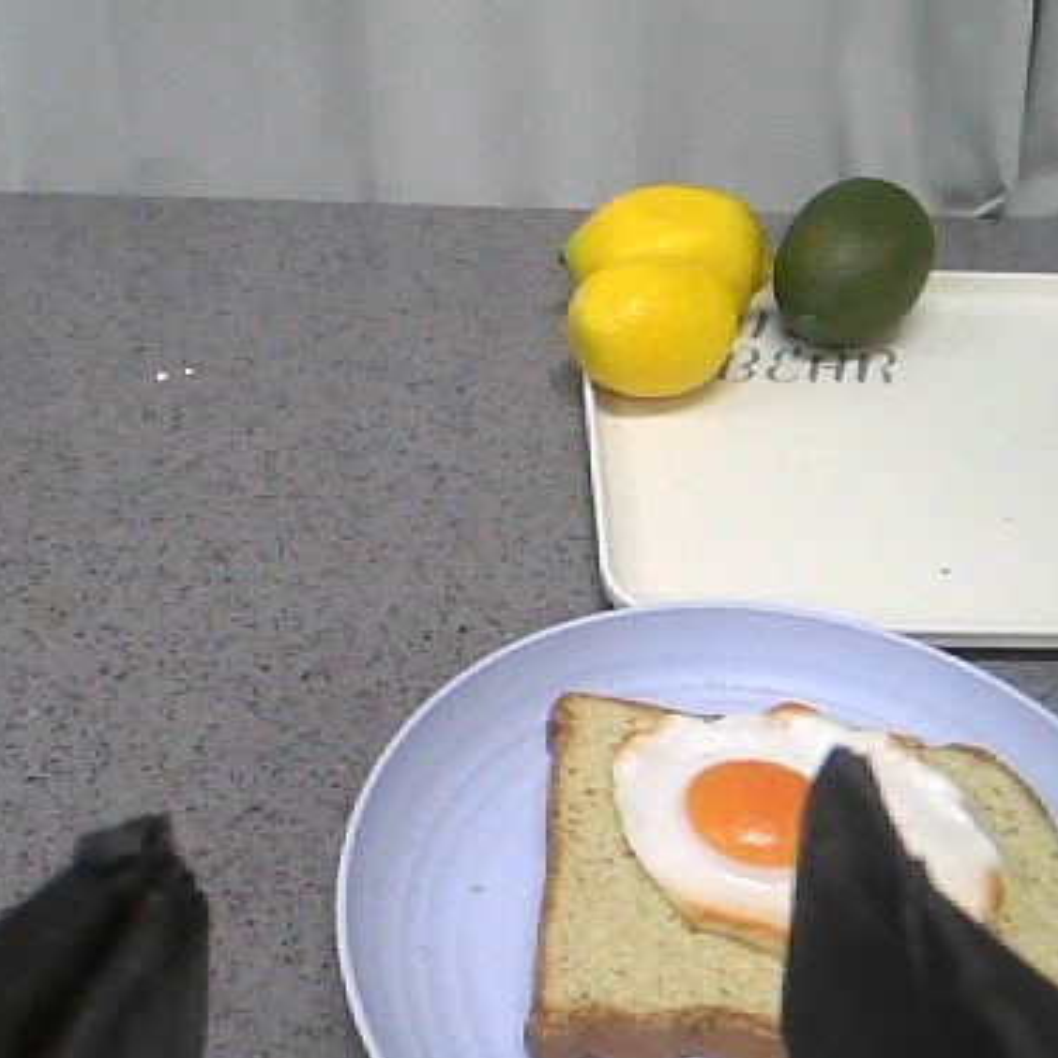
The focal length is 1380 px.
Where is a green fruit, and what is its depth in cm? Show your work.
Position in the image: (851, 265)
Edges: (814, 341), (892, 185)
Size in pixels = sqrt((892 - 814)^2 + (341 - 185)^2) = 174 px
Real size: about 7.5 cm
Distance from the camera = focal length * real size / size in pixels = 1380 * 7.5 / 174 = 59.5 cm
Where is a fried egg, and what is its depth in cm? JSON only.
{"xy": [707, 789], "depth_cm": 37.0}
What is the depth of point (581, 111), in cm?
71.0
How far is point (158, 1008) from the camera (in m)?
0.10
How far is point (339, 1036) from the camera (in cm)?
35.1
